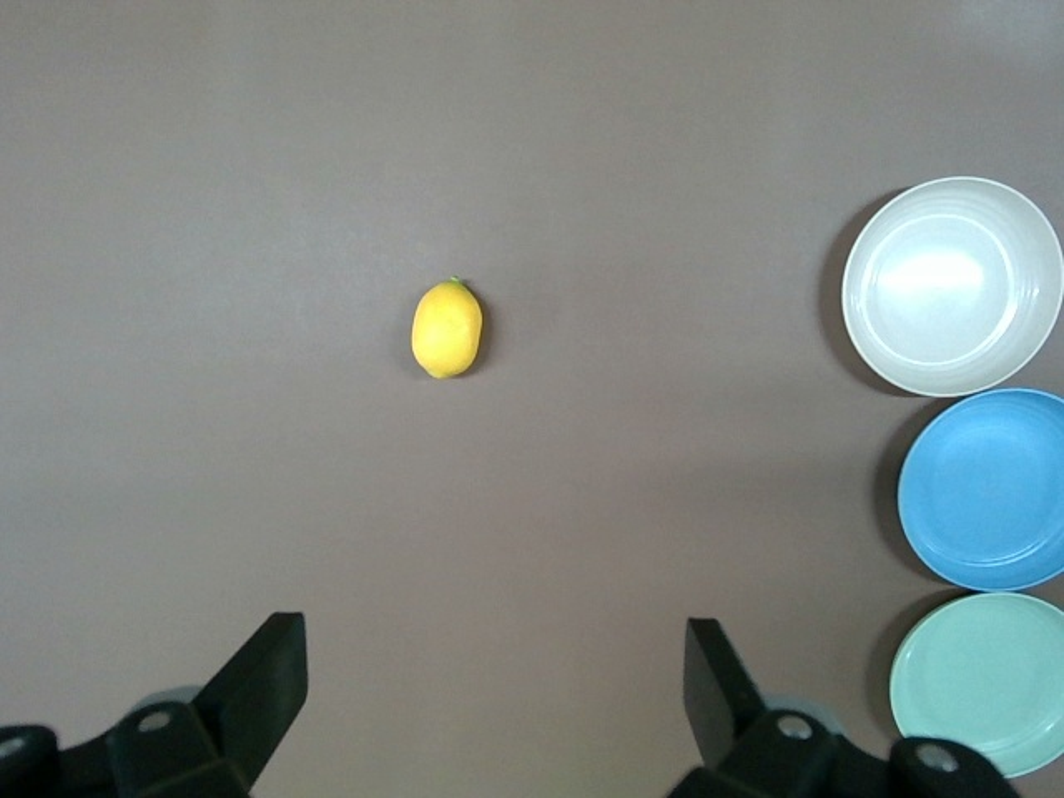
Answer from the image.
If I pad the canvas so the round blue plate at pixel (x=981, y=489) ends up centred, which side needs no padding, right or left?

Left

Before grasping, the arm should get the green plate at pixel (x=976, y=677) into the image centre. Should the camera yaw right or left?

Right

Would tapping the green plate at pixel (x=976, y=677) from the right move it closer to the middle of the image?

Yes

